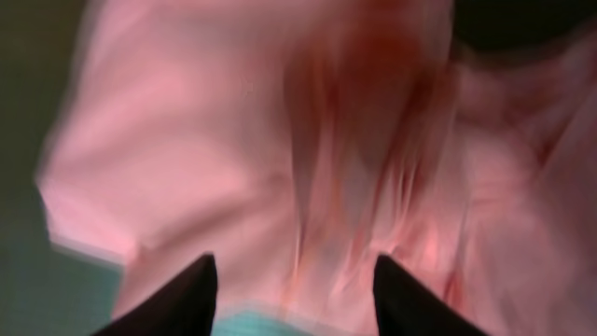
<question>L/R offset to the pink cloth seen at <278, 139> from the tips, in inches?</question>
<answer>Just about 0.4 in to the left.</answer>
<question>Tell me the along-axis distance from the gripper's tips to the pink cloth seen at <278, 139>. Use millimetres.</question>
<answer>101 mm ahead.</answer>
